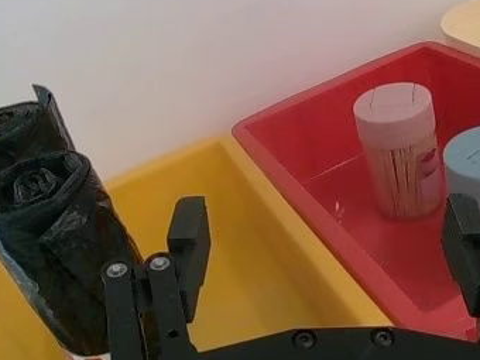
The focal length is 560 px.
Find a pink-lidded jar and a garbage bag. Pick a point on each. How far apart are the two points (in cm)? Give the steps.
Pink-lidded jar: pixel (396, 113), depth ~ 34.1 cm
Garbage bag: pixel (9, 134), depth ~ 23.7 cm
Difference across the image ~ 18.0 cm
Depth difference = 34.1 - 23.7 = 10.4 cm
Straight-line distance = sqrt(difference across the image**2 + depth difference**2) = sqrt(18.0**2 + 10.4**2) = 20.8 cm
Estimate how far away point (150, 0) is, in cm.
40.9
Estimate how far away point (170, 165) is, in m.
0.385
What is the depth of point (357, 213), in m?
0.399
